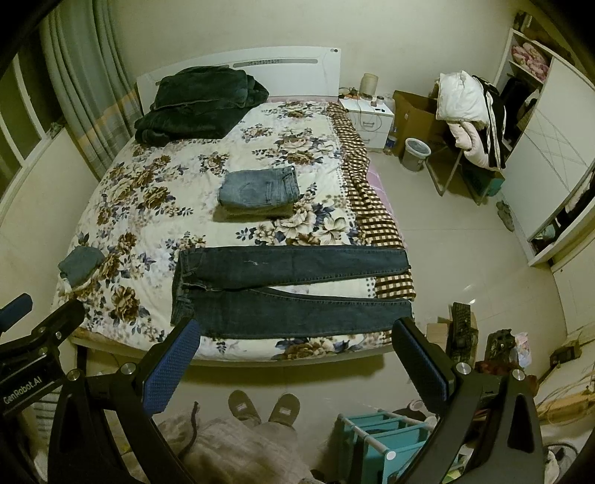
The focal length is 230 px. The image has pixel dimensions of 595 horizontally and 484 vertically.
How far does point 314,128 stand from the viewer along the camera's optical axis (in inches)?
61.55

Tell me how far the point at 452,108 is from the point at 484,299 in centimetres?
175.3

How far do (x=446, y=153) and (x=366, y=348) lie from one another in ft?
8.311

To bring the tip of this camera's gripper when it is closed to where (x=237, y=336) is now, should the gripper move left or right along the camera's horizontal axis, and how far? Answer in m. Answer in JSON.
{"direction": "left", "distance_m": 0.240}

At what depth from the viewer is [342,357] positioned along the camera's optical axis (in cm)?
91.0

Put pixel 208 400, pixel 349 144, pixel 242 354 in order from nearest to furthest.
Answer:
pixel 242 354 → pixel 208 400 → pixel 349 144

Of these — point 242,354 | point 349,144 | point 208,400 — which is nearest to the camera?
point 242,354

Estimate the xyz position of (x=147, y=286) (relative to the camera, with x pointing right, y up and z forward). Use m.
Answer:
(-0.706, -0.162, 0.903)

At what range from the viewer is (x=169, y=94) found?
1355mm

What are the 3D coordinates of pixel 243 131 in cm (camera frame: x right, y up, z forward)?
(-40.6, 92.4, 153.6)

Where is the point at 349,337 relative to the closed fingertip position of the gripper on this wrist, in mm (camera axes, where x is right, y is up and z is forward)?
(216, -312, 741)

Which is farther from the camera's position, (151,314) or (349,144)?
(349,144)

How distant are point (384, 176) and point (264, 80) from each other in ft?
5.253

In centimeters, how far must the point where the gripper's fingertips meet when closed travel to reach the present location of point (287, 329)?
79.0

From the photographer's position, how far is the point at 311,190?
1.190 meters

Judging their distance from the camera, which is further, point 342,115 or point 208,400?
point 342,115

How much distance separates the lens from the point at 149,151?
4.643ft

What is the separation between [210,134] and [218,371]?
5.384ft

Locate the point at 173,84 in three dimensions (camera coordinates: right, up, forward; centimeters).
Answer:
(-107.4, 146.1, 135.5)

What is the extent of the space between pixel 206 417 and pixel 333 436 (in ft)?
2.576

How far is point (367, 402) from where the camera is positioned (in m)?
1.145

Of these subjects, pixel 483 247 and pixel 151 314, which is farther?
pixel 483 247

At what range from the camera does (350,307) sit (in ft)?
2.985

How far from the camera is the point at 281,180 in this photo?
1.043m

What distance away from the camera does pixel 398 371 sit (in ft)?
4.101

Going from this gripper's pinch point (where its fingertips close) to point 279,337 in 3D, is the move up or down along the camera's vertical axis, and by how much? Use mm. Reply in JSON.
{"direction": "down", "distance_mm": 302}

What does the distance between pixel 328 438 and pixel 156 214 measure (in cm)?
166.8
